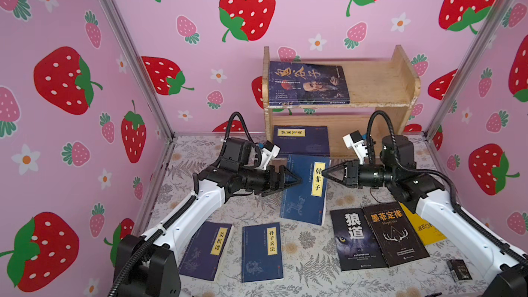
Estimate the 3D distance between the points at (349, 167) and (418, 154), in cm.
63.6
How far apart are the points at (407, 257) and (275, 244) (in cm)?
42.0
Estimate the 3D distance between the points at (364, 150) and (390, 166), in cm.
9.3
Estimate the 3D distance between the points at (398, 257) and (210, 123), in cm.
93.0
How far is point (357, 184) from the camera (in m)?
0.652
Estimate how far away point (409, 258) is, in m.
0.865
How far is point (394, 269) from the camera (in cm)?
86.0
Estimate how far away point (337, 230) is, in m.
0.938
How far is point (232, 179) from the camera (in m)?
0.614
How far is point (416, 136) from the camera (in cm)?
124.4
